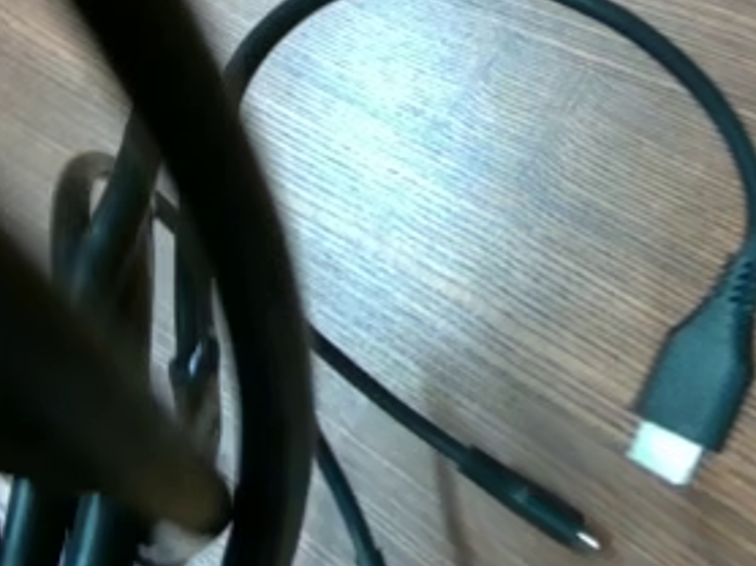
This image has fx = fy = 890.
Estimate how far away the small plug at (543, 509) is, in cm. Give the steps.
True size ≈ 4.7 cm
Edge pixels: (465, 457), (598, 546)
Size in the image = √((598 - 465)² + (546 - 457)²) = 160 px
Distance = focal length · true size / size in the image = 890 · 4.7 / 160 = 26.1 cm
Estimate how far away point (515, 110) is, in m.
0.31
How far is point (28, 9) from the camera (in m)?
0.41
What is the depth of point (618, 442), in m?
0.26
